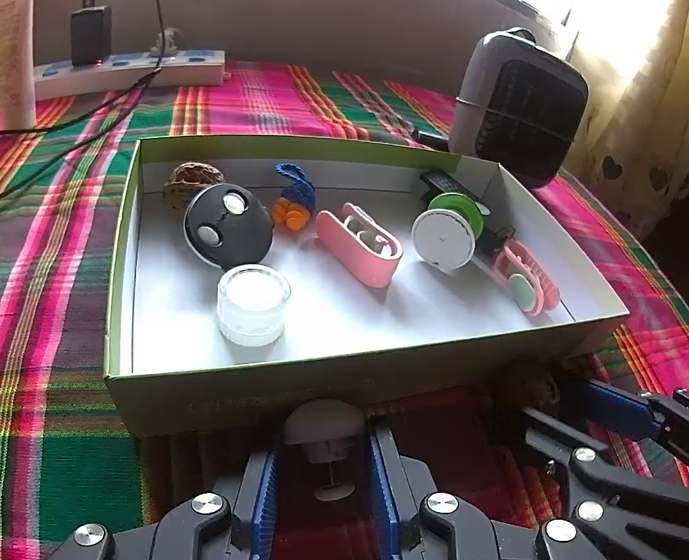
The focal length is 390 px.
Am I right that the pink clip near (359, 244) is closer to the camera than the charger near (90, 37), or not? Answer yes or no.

yes

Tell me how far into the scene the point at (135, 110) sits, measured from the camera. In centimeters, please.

Looks like 29cm.

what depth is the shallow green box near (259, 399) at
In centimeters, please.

It's 11cm away.

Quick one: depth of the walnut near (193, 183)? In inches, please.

It's roughly 7in from the lens.

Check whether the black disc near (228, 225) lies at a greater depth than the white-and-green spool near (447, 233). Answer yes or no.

no

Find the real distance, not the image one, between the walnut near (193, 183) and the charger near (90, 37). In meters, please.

Just about 0.31m.

